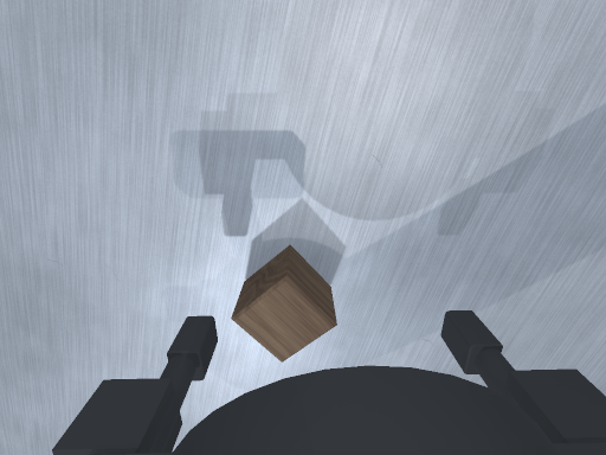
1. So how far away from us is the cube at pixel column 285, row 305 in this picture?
4.5 inches.
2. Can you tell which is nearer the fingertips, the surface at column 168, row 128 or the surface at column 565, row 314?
The surface at column 168, row 128.
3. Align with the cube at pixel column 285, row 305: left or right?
Left.
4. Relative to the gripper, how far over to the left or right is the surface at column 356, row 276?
0.7 inches right.
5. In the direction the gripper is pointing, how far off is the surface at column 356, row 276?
1.5 inches.
